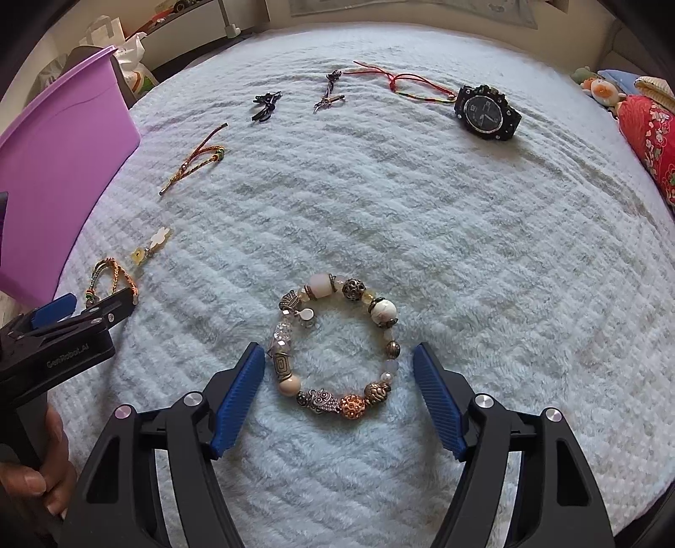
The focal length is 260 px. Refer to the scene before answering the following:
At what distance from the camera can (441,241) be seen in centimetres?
13.5

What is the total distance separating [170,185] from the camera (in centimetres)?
18.6

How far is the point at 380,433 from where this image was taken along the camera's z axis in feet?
0.321

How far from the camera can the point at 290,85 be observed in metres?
0.265

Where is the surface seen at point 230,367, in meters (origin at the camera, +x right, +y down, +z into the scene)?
(-0.053, 0.039, 0.114)

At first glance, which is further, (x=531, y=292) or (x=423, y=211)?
(x=423, y=211)

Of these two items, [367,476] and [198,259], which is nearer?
[367,476]

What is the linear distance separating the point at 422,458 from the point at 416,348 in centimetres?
5.1

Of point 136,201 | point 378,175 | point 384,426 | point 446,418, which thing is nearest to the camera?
point 446,418

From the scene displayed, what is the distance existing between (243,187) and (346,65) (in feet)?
0.946

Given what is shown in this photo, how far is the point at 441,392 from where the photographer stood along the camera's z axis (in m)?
0.081

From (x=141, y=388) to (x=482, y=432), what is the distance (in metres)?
0.165

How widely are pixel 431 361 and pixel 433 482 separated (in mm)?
58

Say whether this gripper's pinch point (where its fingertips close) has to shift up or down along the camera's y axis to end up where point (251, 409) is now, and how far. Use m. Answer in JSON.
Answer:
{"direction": "down", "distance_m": 0.019}

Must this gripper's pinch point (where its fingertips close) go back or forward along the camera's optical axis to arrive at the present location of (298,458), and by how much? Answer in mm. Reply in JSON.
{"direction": "back", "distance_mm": 35}

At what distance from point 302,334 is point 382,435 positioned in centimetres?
5.9

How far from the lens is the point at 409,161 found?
0.550 ft

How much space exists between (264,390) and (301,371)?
0.020 meters

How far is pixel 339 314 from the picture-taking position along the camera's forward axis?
0.123 meters

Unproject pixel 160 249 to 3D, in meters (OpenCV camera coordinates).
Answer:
(-0.128, -0.028, 0.153)

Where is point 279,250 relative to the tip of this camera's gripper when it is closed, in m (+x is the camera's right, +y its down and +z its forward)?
(-0.035, -0.058, 0.012)

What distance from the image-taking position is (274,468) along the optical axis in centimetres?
9.2

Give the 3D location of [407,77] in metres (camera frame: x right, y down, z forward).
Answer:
(0.088, -0.273, 0.245)

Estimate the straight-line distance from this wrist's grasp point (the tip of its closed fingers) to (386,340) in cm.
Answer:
2.8

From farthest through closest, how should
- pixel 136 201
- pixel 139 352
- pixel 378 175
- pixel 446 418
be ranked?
pixel 136 201 → pixel 378 175 → pixel 139 352 → pixel 446 418

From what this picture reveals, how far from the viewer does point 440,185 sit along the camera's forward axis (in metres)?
0.154

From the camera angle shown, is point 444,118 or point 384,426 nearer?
point 384,426
